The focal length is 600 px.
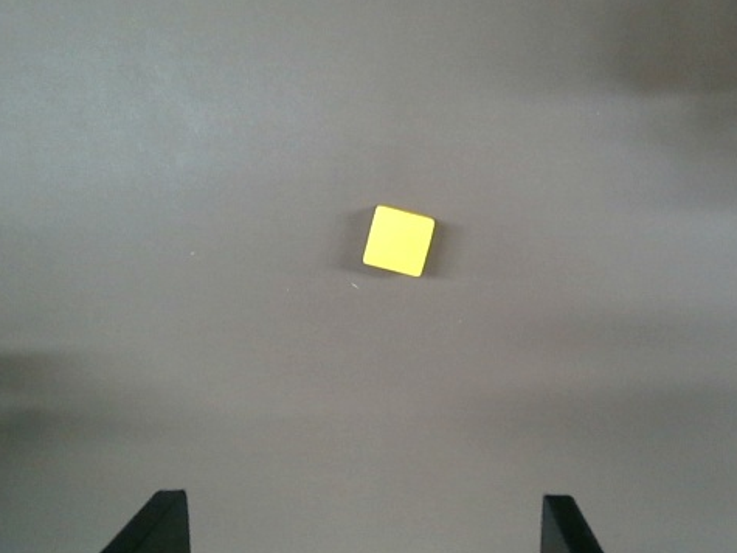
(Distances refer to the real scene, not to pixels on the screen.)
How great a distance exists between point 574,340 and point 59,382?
0.49 m

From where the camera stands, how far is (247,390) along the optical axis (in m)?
0.57

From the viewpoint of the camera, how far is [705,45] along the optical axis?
1.650 feet

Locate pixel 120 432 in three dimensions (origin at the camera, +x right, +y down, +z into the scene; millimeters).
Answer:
(-238, 150, 588)

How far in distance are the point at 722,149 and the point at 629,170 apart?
8.5cm

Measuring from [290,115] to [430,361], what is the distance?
25.4cm

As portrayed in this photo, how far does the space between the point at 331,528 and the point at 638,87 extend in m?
0.50

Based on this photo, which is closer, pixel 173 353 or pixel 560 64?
pixel 560 64

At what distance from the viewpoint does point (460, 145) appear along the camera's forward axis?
52.9 centimetres

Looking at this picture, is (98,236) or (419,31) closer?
(419,31)

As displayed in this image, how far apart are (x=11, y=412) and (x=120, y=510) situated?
139mm

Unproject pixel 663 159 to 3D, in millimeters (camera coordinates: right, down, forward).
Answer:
(262, -105, 518)

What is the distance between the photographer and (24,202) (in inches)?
22.13

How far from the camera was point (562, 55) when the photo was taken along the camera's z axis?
1.682ft

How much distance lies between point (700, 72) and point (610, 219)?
0.15 meters

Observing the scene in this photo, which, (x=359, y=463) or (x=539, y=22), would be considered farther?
(x=359, y=463)

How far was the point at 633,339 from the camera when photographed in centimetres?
54.2

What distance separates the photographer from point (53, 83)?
0.55 meters

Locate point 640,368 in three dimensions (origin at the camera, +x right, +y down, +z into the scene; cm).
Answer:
(25.5, 8.7, 54.6)

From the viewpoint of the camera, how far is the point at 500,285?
54.4 centimetres

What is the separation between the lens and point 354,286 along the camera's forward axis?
55.3 centimetres
